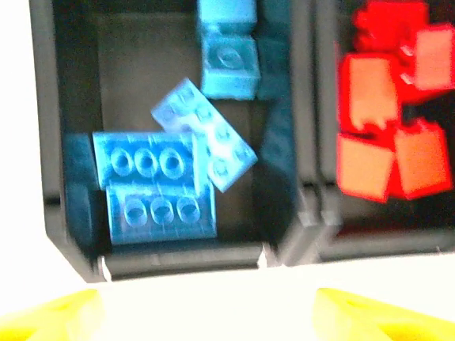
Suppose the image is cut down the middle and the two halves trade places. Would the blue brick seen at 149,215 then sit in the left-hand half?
No.
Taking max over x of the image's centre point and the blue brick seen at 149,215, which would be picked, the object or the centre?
The centre.
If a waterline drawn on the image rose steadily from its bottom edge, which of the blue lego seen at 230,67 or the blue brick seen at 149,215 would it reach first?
The blue brick.
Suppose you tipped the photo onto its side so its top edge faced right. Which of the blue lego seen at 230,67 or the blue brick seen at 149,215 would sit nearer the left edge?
The blue brick.
